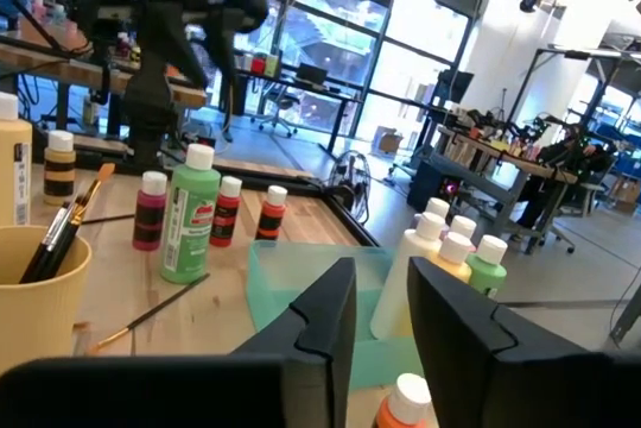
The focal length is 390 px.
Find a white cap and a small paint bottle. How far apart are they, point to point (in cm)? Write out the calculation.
White cap: pixel (408, 400), depth ≈ 25.8 cm
Small paint bottle: pixel (227, 208), depth ≈ 53.7 cm
Difference across the image ≈ 24.9 cm
Depth difference = 53.7 − 25.8 = 27.9 cm
Straight-line distance = √(difference across the image² + depth difference²) = √(24.9² + 27.9²) = 37.4 cm
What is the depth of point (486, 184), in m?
3.412
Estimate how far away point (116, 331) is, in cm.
36.3
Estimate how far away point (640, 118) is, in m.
5.139
